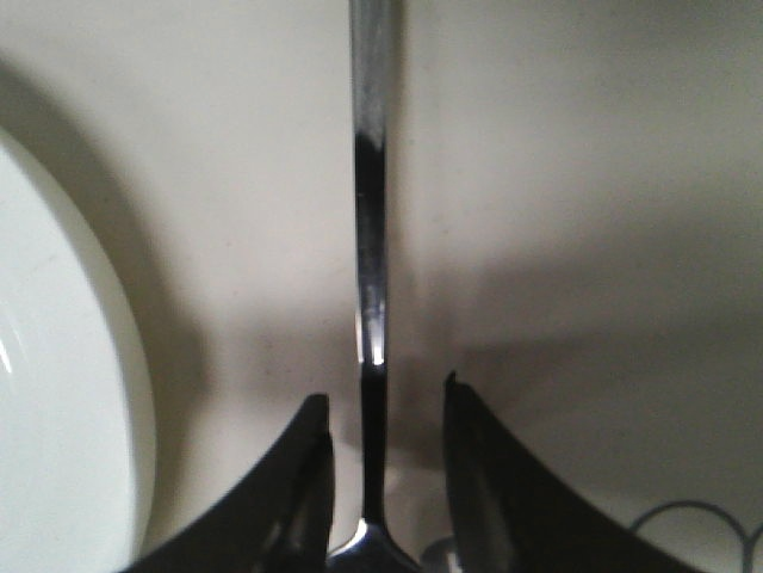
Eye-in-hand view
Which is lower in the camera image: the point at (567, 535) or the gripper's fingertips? the point at (567, 535)
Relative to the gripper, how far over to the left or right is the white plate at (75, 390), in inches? left by 3.1
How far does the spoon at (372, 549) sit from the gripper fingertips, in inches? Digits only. 1.3
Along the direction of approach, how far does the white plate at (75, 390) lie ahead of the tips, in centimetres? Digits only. 2.9
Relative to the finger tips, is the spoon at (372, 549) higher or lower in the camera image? lower
